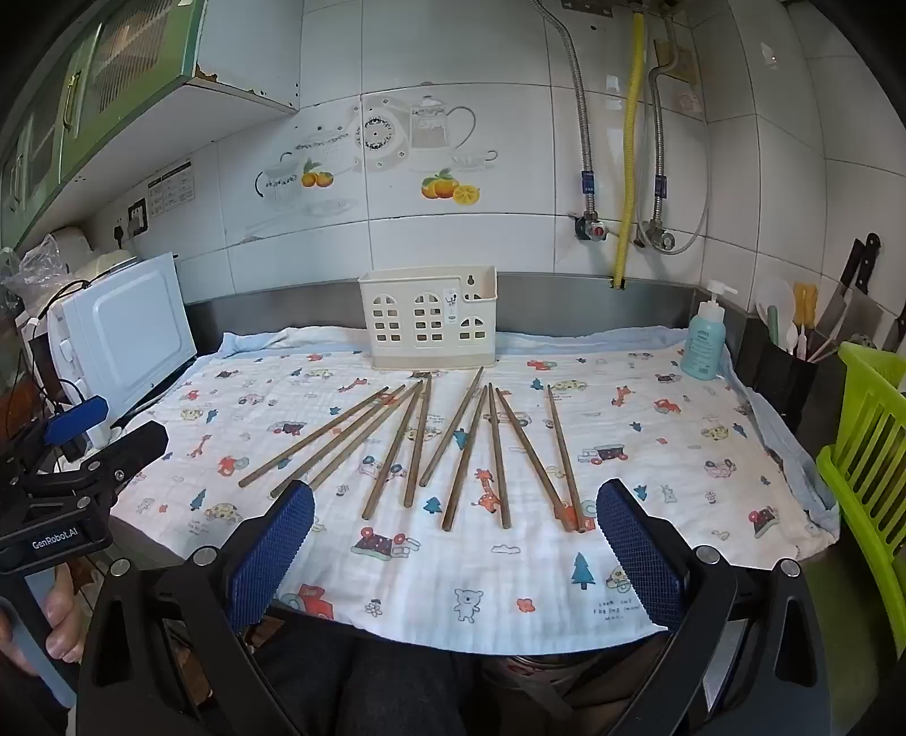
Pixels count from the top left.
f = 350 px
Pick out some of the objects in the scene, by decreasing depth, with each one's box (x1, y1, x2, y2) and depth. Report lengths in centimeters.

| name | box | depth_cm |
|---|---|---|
| beige plastic basket | [359, 266, 497, 370] | 48.5 |
| teal soap bottle | [680, 280, 738, 380] | 44.1 |
| white patterned cloth | [113, 346, 834, 655] | 32.6 |

